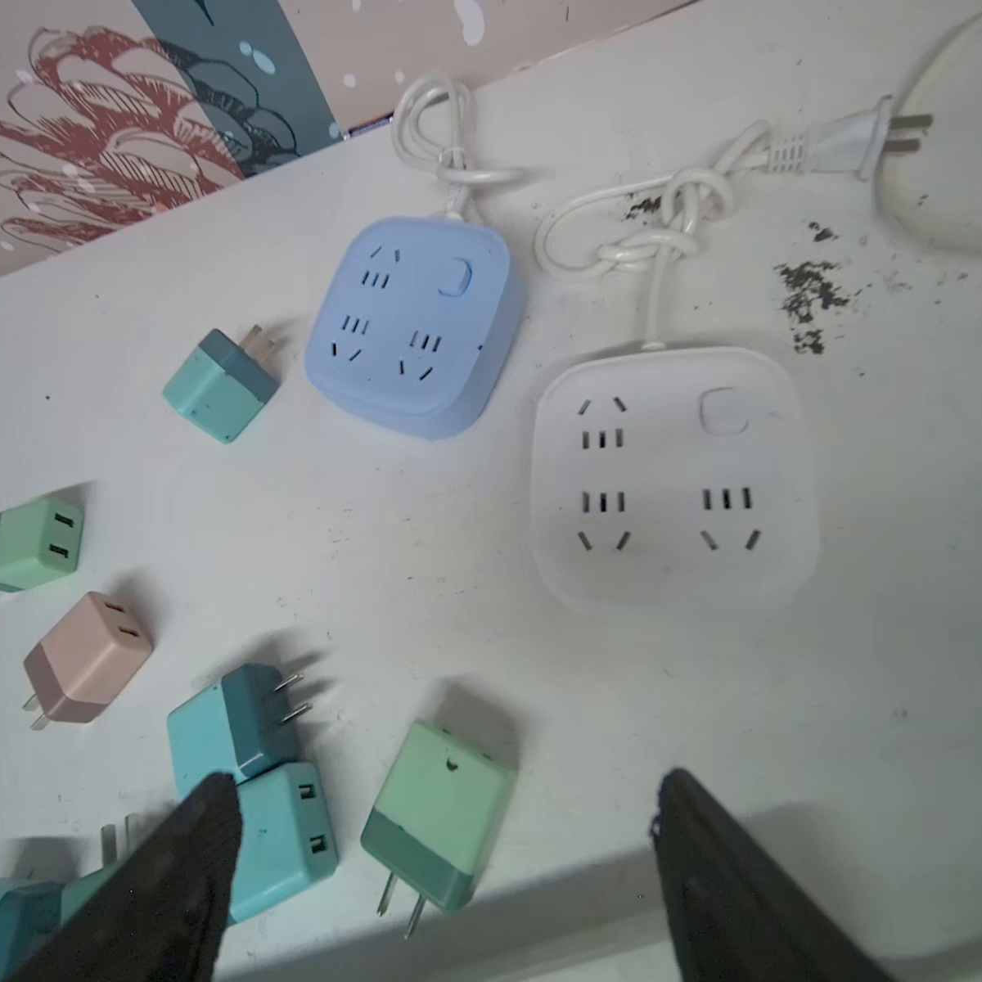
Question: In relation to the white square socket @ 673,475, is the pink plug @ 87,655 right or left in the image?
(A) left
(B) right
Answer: A

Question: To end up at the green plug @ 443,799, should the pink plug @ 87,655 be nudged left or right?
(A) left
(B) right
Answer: B

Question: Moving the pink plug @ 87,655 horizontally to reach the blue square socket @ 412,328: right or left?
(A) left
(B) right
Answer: B

